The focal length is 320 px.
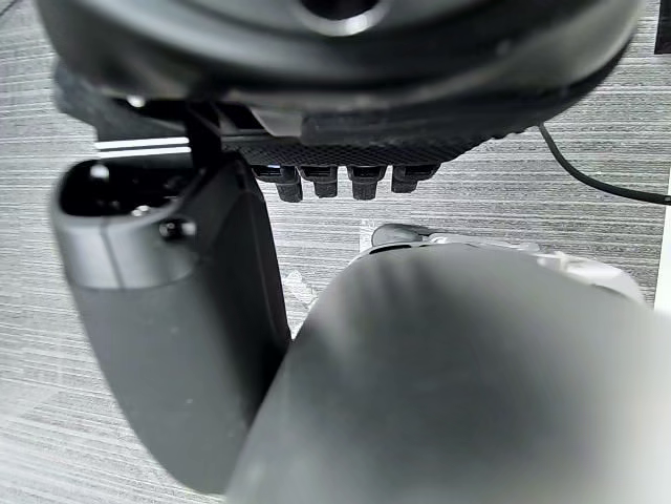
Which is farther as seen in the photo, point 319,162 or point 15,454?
point 15,454

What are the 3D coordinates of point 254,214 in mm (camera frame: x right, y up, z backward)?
(-20, 10, -74)

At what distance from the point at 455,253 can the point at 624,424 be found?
0.259ft

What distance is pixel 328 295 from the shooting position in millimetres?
103

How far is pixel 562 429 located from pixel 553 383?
0.011 metres

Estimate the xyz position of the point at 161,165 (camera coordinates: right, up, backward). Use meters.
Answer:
(-0.034, 0.017, -0.060)

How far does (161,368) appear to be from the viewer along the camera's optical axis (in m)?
0.062

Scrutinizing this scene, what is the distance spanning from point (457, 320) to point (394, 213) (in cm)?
56.3

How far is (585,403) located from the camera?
0.213 ft

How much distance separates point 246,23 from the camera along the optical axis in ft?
0.140

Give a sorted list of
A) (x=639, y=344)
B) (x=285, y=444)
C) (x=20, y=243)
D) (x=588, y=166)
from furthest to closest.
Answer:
(x=20, y=243), (x=588, y=166), (x=639, y=344), (x=285, y=444)

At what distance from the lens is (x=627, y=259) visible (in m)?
0.572

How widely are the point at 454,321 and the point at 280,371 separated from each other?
0.048 m

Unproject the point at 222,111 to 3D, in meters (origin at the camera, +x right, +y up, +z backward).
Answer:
(-0.024, 0.029, -0.064)

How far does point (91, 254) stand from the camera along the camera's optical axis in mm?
52

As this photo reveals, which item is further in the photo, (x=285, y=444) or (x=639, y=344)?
(x=639, y=344)

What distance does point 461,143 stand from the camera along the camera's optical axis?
0.080m

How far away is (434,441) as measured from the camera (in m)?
0.058

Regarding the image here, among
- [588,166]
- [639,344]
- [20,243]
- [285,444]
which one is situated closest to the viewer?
[285,444]

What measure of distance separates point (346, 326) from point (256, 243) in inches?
1.33

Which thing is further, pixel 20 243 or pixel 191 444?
pixel 20 243

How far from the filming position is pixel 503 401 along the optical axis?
65 mm
